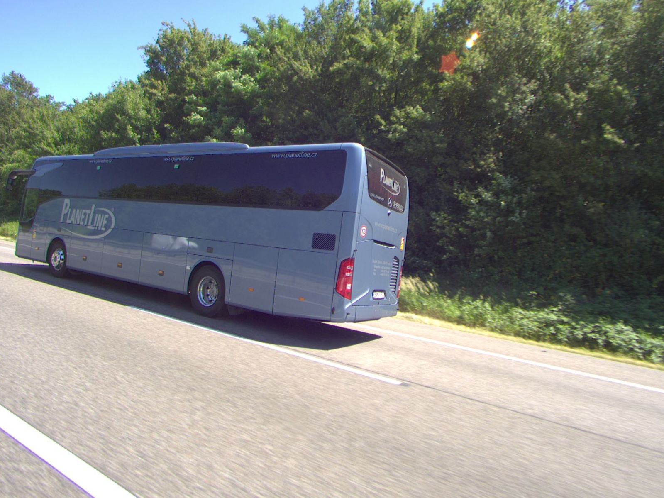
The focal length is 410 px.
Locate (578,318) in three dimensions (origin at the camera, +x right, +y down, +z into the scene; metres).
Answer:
(7.66, 2.06, 12.68)

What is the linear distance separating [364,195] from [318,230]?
0.98 metres

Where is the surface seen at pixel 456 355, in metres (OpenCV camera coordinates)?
(2.42, 2.00, 7.93)

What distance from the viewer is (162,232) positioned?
363 inches

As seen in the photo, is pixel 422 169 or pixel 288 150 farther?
pixel 288 150

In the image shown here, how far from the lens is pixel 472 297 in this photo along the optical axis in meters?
15.4

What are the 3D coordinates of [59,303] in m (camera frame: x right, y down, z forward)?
(-5.45, 1.04, 8.14)

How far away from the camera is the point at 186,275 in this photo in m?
8.72

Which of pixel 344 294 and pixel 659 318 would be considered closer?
pixel 344 294

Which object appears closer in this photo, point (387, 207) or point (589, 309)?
point (387, 207)

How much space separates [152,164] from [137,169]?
0.59 m

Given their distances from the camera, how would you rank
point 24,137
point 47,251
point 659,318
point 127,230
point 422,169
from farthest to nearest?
point 24,137
point 659,318
point 47,251
point 127,230
point 422,169

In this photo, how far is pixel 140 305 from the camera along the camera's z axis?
9.14 m

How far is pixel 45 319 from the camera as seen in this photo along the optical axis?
6609 millimetres

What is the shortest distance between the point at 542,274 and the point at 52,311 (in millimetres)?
15404

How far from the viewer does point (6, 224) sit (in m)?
33.6

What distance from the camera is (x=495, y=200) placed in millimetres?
15812

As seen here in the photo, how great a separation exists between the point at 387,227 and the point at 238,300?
3423 millimetres

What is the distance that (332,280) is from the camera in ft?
22.5

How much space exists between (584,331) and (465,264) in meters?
6.44

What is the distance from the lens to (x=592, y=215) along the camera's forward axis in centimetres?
1448

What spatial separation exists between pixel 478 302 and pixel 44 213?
13980mm

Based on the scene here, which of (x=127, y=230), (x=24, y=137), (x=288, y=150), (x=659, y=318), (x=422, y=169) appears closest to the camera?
(x=422, y=169)
